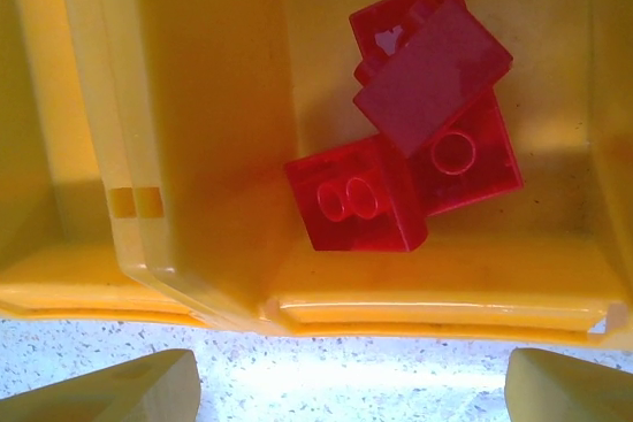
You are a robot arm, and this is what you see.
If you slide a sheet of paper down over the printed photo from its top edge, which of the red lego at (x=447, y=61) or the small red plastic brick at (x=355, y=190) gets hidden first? the red lego
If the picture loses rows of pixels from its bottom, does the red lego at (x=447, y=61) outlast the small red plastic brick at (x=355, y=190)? yes
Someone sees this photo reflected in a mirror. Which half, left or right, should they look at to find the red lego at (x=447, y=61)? left
